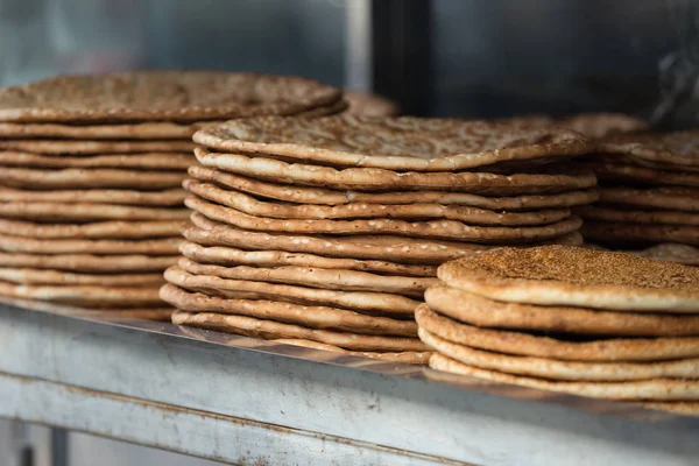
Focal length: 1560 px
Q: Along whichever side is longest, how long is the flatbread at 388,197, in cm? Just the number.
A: 27.5
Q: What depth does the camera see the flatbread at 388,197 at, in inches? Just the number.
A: 40.9
